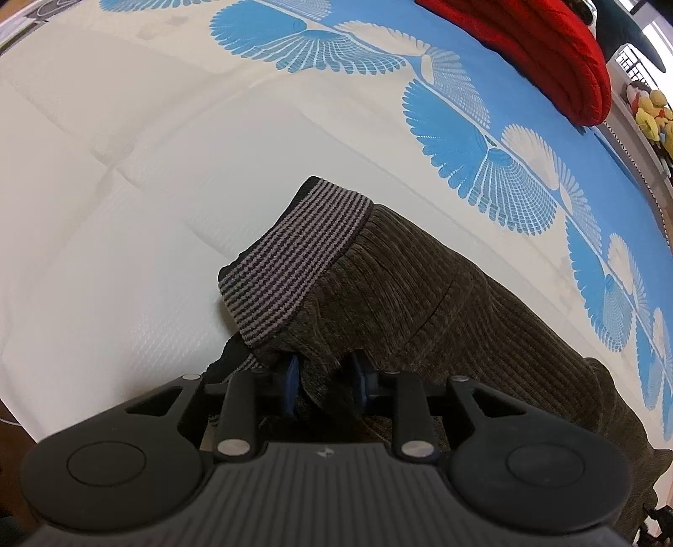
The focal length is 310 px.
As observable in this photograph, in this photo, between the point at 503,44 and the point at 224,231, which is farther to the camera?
the point at 503,44

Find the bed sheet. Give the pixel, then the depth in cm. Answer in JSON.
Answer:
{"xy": [125, 168], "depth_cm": 20.1}

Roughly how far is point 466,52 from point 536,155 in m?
0.28

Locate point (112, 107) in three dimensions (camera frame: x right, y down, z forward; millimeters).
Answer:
(-206, -166, 211)

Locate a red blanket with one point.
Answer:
(547, 50)

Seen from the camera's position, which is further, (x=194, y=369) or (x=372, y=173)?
(x=372, y=173)

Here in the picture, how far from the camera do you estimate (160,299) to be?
18.5 cm

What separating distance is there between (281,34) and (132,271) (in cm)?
34.6

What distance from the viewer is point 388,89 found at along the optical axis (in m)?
0.33

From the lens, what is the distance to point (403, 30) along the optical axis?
415mm

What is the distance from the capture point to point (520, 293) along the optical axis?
0.29 metres

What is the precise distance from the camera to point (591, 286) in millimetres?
352

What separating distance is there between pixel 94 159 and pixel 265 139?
153 mm

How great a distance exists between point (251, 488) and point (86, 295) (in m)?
0.19

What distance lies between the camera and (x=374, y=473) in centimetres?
5.2

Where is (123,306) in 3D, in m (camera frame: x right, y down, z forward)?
(-0.135, 0.017, 0.174)

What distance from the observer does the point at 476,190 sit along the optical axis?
31.5 cm

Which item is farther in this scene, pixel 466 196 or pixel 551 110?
pixel 551 110

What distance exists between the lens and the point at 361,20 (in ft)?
1.26
